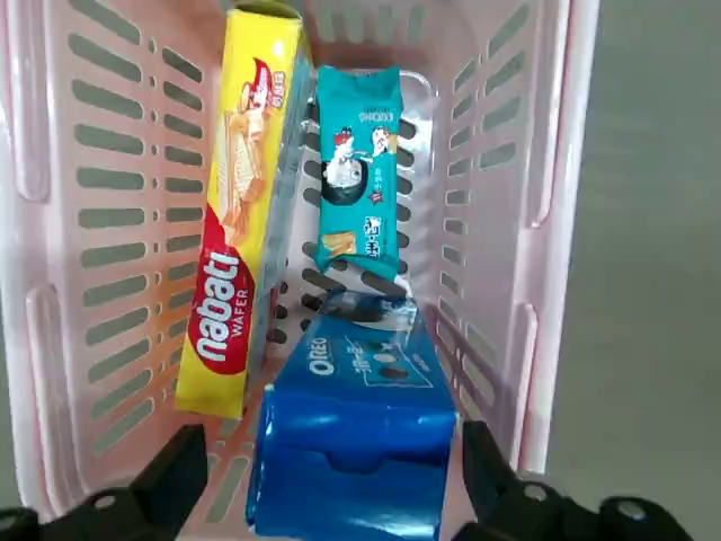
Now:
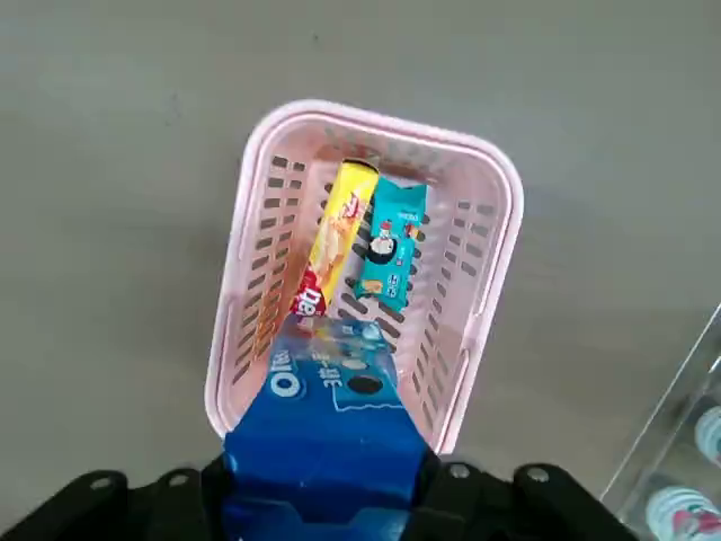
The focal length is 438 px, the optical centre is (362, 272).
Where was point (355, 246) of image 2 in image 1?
[305, 191]
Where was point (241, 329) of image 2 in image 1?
[88, 347]
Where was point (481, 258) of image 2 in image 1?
[520, 115]
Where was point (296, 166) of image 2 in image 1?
[172, 57]
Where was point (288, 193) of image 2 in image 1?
[166, 104]
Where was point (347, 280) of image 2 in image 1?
[304, 247]
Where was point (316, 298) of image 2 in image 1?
[230, 267]
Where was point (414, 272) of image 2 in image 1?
[405, 215]
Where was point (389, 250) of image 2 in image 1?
[356, 180]
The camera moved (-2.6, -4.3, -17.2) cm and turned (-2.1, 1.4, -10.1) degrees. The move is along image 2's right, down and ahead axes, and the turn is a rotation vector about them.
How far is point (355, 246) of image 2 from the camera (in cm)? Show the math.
Same point in image 1: (305, 191)
Lens distortion: small
Without the rotation = (305, 191) rotated by (2.1, -1.4, 10.1) degrees = (310, 164)
Shift in y = 164 - 246 = -82 px
Pixels from centre = 164 - 272 = -108 px
Depth = (focal length * move down - pixels from centre * move ahead) / shift = (438 * (-4.3) - (-108) * (-17.2)) / (-82) = (-1883.4 - 1857.6) / (-82) = -3741 / (-82) = 45.6 cm
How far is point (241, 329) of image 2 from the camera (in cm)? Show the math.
Same point in image 1: (88, 347)
Lens distortion: small
Without the rotation = (88, 347) rotated by (2.1, -1.4, 10.1) degrees = (66, 281)
Shift in x = 66 - 241 = -175 px
Pixels from centre = 66 - 362 = -296 px
Depth = (focal length * move right - pixels from centre * move ahead) / shift = (438 * (-2.6) - (-296) * (-17.2)) / (-175) = (-1138.8 - 5091.2) / (-175) = -6230 / (-175) = 35.6 cm
